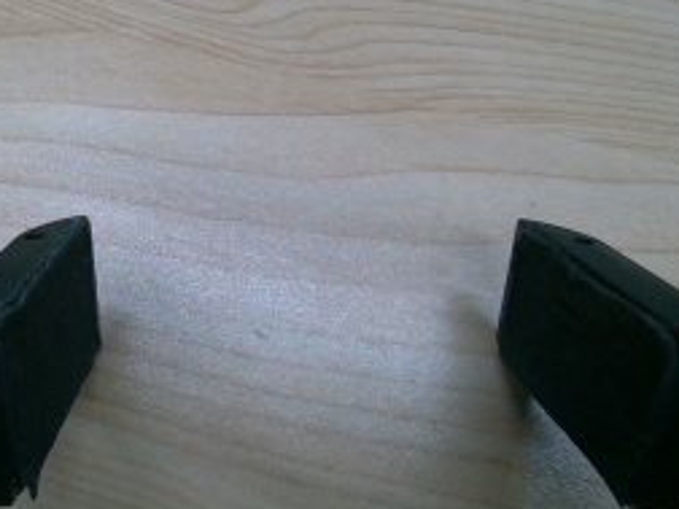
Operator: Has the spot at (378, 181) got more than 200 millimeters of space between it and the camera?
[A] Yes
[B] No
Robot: B
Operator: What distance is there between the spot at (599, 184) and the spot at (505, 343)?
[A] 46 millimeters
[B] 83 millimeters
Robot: A
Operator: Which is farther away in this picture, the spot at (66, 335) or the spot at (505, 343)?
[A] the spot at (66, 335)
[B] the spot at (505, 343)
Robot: B
